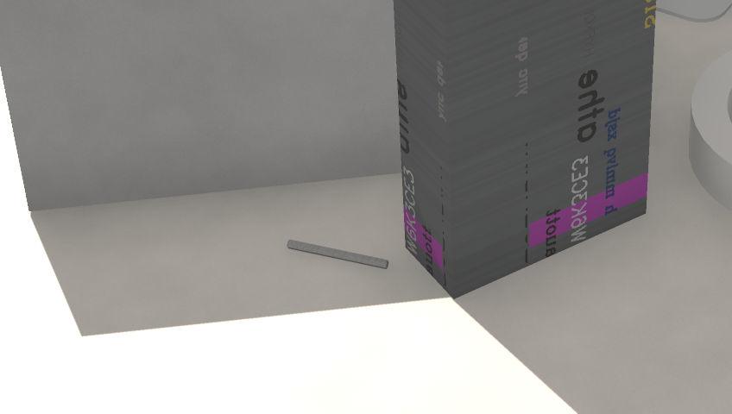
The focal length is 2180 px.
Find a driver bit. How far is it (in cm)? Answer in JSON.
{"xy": [337, 254], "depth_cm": 87.8}
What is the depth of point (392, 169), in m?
0.914
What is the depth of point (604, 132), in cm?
84.8
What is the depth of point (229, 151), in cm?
89.9
